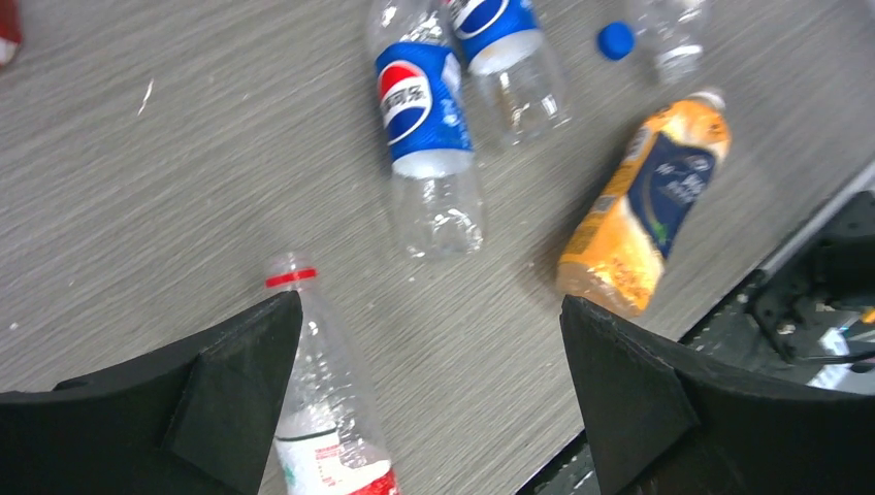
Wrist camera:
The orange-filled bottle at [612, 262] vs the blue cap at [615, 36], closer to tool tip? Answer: orange-filled bottle
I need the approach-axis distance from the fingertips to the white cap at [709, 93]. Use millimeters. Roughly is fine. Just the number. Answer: 249
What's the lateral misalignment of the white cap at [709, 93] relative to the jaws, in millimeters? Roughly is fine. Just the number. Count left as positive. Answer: -228
